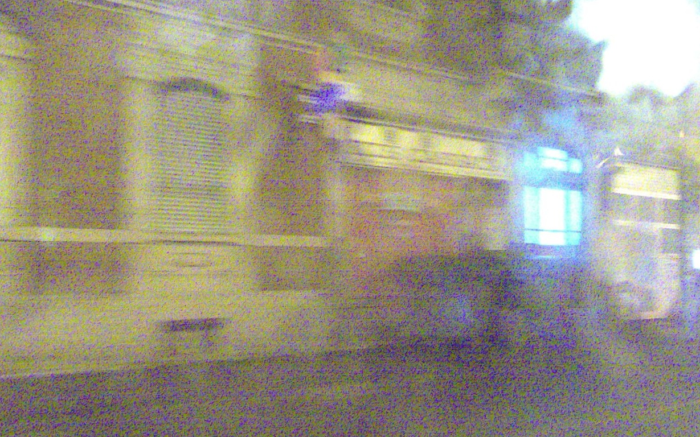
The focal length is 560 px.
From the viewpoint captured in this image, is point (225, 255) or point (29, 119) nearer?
point (29, 119)

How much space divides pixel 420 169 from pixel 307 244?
2.46 m

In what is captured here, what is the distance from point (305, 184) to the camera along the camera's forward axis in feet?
27.3

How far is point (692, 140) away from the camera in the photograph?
13.8 metres

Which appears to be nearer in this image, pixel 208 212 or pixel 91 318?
pixel 91 318

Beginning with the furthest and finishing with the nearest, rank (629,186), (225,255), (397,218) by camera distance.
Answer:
(629,186)
(397,218)
(225,255)

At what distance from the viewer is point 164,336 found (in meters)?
7.25

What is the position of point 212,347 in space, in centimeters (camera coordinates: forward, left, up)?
(757, 188, -170)

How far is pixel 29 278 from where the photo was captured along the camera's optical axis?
648cm

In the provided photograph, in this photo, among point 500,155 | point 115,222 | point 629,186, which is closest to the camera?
point 115,222

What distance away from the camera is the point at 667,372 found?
7.27 m

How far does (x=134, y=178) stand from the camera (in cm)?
712

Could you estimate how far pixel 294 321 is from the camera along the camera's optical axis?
316 inches

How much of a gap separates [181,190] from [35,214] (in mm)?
1790

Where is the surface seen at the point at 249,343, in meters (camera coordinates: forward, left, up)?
(7.68, 1.40, -1.67)

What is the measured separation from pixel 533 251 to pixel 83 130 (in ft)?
26.7

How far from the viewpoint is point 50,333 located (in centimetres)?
644

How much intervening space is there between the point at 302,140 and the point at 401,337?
11.0 ft

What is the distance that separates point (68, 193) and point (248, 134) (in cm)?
243

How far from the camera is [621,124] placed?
40.6 ft

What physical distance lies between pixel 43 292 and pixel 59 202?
1.03 m

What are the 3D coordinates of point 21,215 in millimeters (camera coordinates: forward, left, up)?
(6471, 3792, 32)

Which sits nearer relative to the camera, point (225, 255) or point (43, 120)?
point (43, 120)
